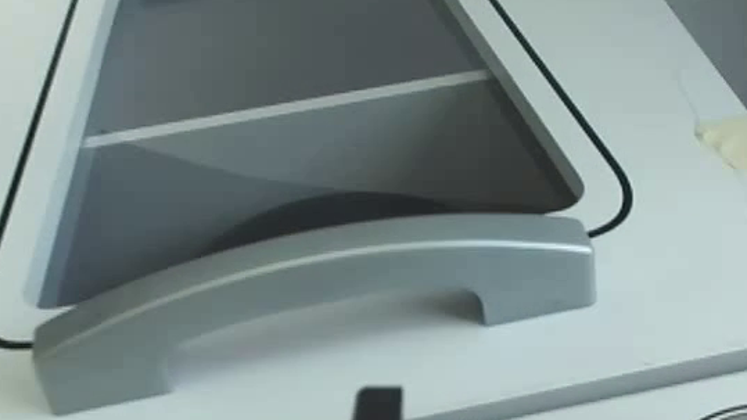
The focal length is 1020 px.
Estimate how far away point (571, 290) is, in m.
0.228
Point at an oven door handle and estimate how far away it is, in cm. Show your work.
Location: (510, 258)
Edges: (32, 354), (589, 239)
Apparent span = √((589 - 32)² + (354 - 239)²) = 569 px
Physical span ≈ 12.1 cm
Depth = focal length × physical span / apparent span = 1020 × 12.1 / 569 = 21.7 cm
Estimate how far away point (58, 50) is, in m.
0.338
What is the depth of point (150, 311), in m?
0.210
